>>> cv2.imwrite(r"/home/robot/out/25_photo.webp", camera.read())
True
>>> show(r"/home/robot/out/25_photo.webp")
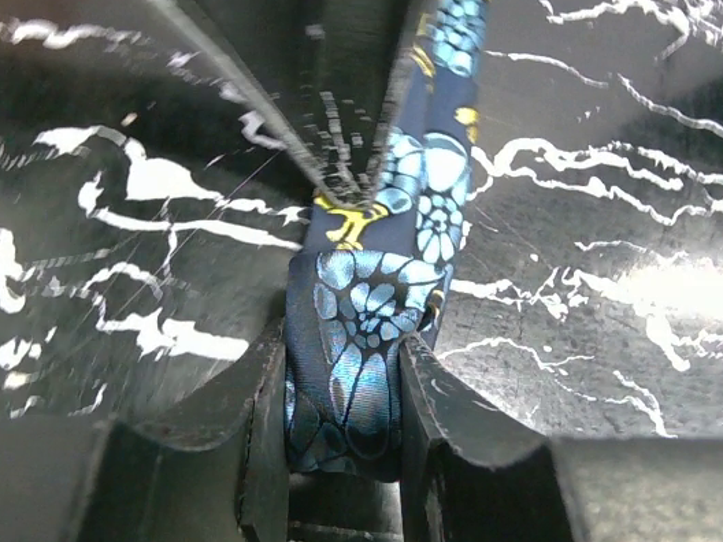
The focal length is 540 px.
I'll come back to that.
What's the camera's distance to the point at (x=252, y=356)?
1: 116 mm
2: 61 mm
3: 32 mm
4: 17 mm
1
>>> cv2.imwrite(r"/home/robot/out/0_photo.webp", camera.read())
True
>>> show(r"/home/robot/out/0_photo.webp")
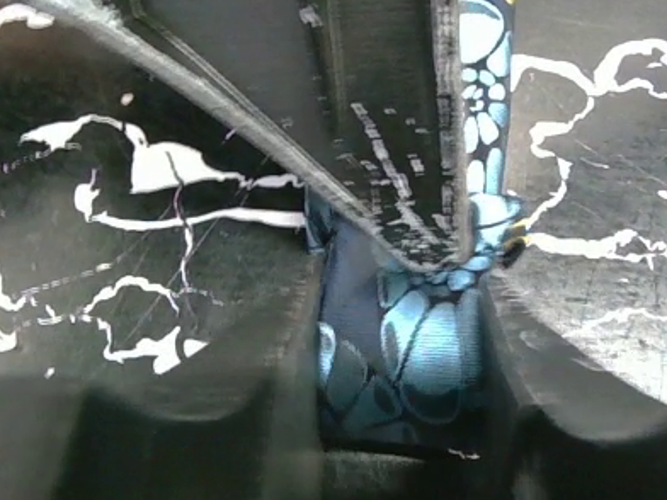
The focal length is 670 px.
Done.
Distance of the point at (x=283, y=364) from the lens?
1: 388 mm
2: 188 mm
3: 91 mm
3
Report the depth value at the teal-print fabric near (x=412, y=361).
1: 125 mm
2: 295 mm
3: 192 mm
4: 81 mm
1
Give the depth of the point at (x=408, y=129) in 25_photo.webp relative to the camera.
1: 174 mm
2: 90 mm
1
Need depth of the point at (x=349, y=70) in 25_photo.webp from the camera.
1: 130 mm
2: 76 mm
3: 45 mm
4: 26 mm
1
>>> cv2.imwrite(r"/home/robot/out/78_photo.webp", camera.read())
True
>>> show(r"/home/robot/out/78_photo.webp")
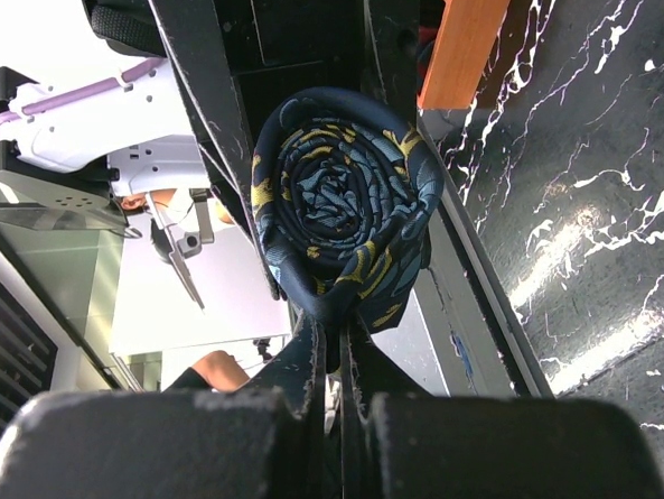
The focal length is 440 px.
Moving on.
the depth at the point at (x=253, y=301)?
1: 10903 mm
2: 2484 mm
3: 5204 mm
2
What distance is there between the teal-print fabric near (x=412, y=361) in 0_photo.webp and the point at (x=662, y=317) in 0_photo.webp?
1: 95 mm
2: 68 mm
2
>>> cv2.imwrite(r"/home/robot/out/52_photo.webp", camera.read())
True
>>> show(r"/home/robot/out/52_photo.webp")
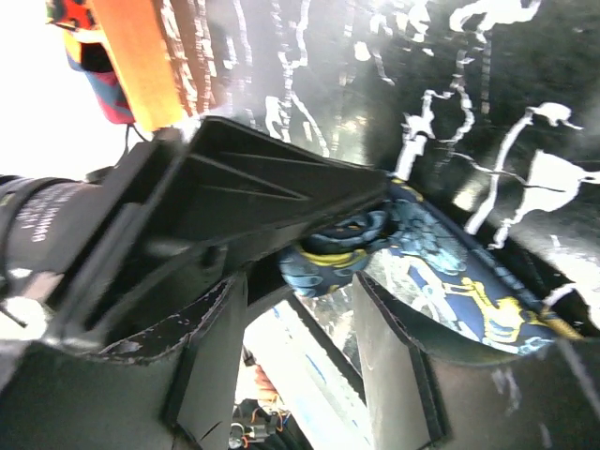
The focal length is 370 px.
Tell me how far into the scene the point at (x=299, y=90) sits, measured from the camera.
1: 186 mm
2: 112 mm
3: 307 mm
1
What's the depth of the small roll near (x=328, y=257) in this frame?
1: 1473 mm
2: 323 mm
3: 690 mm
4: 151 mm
4
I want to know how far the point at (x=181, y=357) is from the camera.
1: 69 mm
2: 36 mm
1
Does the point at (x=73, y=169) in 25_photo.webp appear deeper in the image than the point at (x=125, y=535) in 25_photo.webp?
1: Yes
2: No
1
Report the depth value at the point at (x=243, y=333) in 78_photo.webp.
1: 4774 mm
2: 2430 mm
2
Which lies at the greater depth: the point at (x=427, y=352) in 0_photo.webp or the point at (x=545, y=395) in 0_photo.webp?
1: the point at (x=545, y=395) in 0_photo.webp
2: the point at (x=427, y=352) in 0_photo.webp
2
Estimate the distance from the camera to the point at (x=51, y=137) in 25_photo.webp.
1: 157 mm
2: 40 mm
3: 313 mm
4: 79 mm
1
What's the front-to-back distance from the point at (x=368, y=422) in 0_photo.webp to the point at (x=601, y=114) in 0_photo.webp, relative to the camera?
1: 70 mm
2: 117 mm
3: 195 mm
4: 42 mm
4
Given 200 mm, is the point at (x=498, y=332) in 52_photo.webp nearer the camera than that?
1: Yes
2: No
1
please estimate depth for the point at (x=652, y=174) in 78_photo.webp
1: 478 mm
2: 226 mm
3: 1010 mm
2
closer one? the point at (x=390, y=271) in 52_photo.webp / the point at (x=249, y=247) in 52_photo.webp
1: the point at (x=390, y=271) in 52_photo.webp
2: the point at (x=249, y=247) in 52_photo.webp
2
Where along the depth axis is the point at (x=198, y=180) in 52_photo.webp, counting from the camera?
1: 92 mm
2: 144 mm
2
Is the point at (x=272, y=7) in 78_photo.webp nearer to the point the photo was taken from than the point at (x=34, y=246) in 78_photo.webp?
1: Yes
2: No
1
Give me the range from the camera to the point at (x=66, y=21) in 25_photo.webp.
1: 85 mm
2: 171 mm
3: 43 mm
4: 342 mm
2
